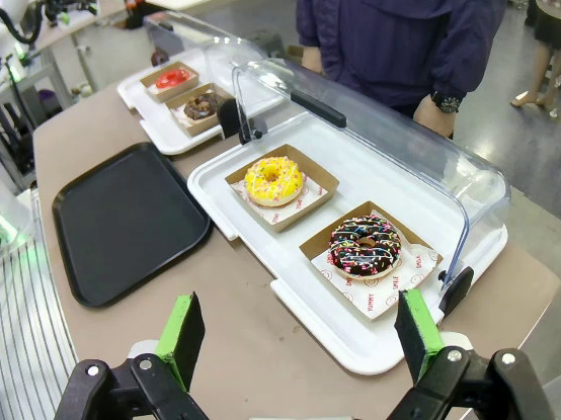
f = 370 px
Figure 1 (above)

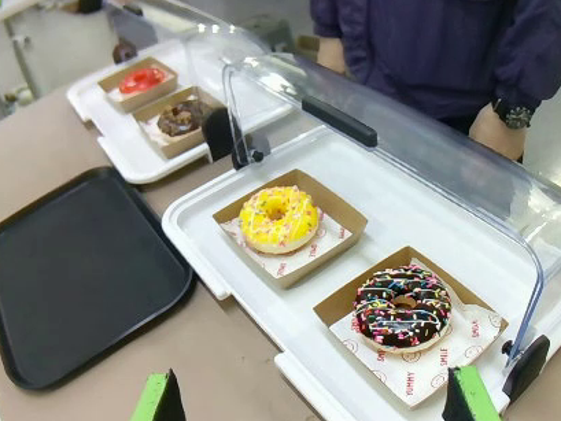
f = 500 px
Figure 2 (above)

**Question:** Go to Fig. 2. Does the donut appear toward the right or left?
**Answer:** right

